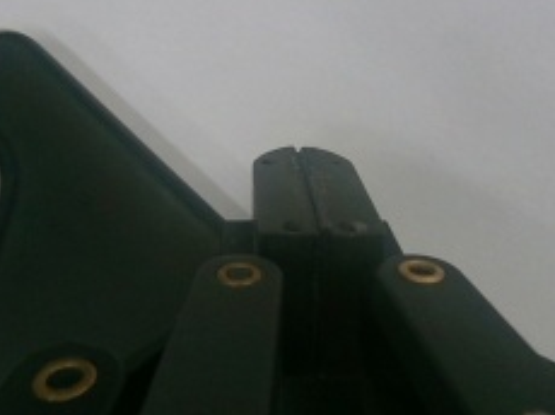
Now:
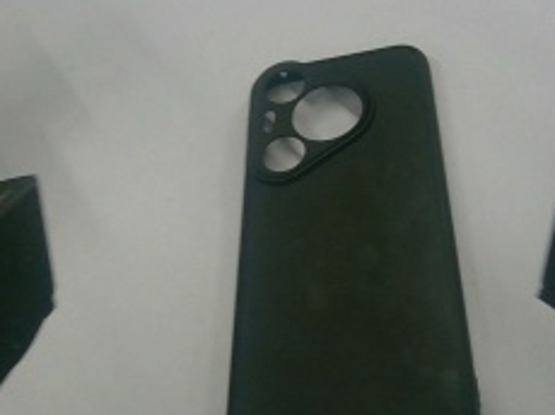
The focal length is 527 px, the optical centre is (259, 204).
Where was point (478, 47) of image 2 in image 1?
[147, 67]
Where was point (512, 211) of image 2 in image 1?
hidden
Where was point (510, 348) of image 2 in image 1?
out of view
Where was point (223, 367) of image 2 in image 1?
out of view
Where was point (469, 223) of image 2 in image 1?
hidden
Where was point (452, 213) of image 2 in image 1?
hidden
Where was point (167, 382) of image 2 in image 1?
out of view
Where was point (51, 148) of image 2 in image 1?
out of view
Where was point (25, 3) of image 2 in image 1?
out of view
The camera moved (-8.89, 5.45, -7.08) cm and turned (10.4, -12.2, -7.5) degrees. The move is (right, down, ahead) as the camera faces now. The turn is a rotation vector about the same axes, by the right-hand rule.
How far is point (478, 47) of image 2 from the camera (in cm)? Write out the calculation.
Match in image 1: (147, 67)
Lens distortion: small
Without the rotation = (147, 67) rotated by (-10.4, 12.2, 7.5) degrees = (274, 162)
Parallax in x = 274 - 478 = -204 px
Pixels from centre = 274 - 259 = 15 px
Depth = (focal length × move right - pixels from centre × move ahead) / parallax = (527 × (-8.89) - 15 × (-7.08)) / (-204) = (-4685.03 - (-106.2)) / (-204) = -4578.83 / (-204) = 22.4 cm
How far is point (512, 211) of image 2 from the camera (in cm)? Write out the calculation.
Match in image 1: hidden, so can't triangulate
Estimated depth ≈ 18.2 cm
